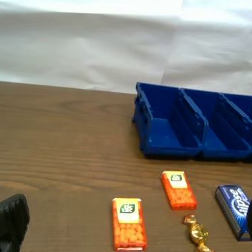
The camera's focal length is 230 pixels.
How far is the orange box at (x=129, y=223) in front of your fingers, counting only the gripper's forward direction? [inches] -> 4.6 in
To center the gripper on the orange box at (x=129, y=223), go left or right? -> left
